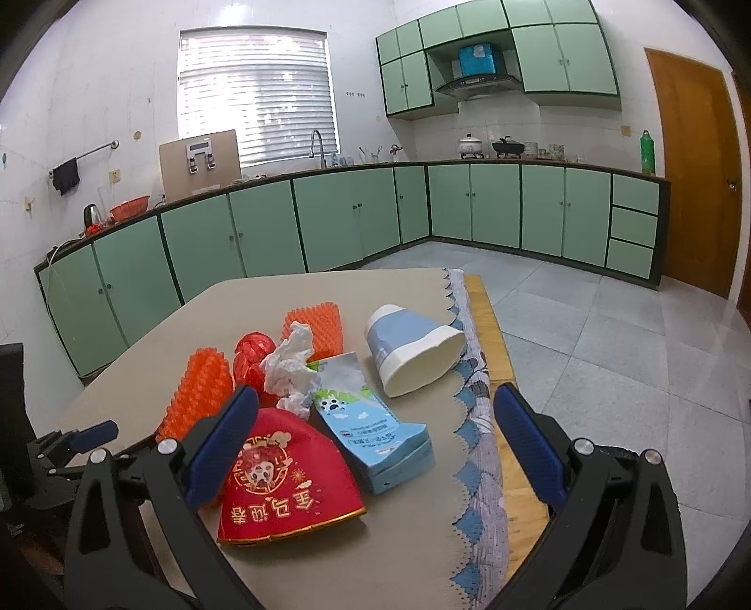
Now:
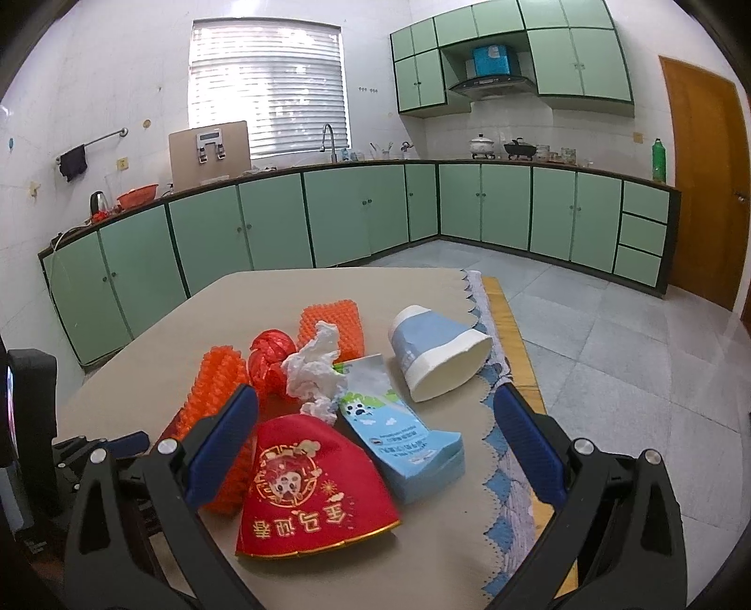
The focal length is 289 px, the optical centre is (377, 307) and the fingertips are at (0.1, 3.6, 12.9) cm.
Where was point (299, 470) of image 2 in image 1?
[272, 460]
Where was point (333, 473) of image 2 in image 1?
[302, 462]
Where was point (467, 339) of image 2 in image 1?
[439, 334]
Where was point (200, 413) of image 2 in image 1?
[184, 407]
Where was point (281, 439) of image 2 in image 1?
[256, 431]
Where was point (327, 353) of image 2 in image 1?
[301, 351]
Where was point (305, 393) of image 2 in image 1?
[281, 389]
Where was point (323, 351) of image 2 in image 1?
[297, 350]
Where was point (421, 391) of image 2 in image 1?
[393, 386]
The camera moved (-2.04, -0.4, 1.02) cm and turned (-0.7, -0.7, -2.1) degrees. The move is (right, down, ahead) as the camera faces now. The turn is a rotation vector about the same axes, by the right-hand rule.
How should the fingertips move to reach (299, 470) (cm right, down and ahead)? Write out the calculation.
Match in image 1: (272, 460)
Lens distortion: too large to triangulate
Depth ≈ 13.5 cm
Right of the camera ≈ -4.3 cm
Down from the camera ≈ 9.0 cm
Offset = (right, down, depth) - fingertips = (-4.3, 9.0, 13.5) - (0.1, 3.6, 12.9) = (-4.4, 5.4, 0.6) cm
Between the fingers? no
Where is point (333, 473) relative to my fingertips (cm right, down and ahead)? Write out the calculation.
Match in image 1: (302, 462)
Lens distortion: too large to triangulate
Depth ≈ 13.4 cm
Right of the camera ≈ -2.4 cm
Down from the camera ≈ 8.9 cm
Offset = (right, down, depth) - fingertips = (-2.4, 8.9, 13.4) - (0.1, 3.6, 12.9) = (-2.5, 5.3, 0.5) cm
Between the fingers? no
